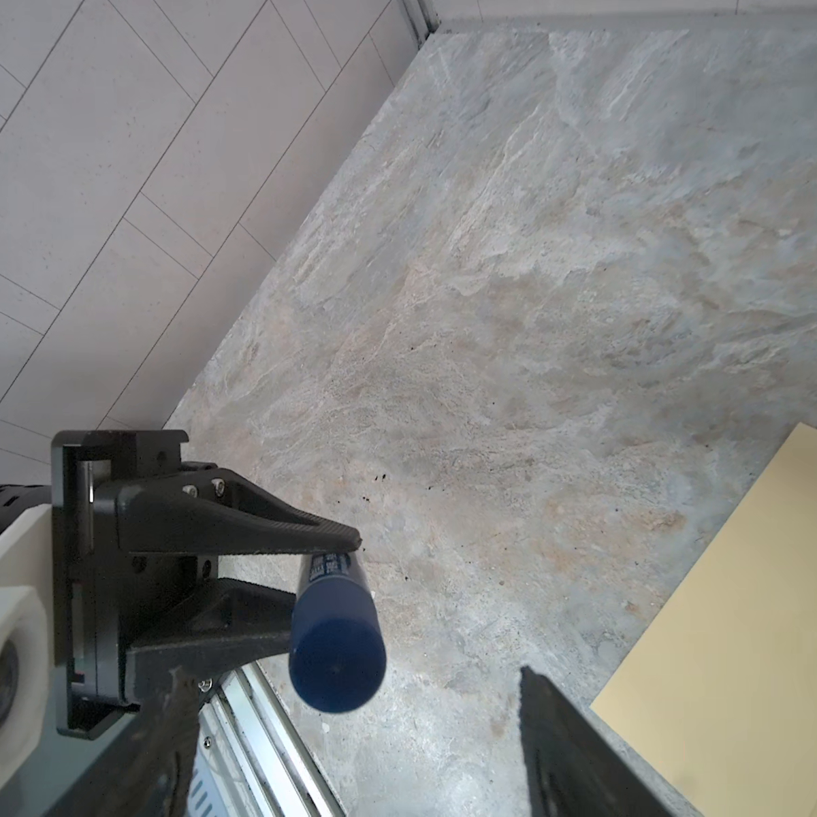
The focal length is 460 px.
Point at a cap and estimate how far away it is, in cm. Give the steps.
Pixel: (335, 645)
Edges: (291, 644), (383, 644)
Size in pixels = 383 - 291 = 92 px
Physical size ≈ 2.3 cm
Depth = focal length * physical size / size in pixels = 460 * 2.3 / 92 = 11.5 cm
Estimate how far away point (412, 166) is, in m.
0.573
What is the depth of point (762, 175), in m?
0.357
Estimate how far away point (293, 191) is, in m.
0.694
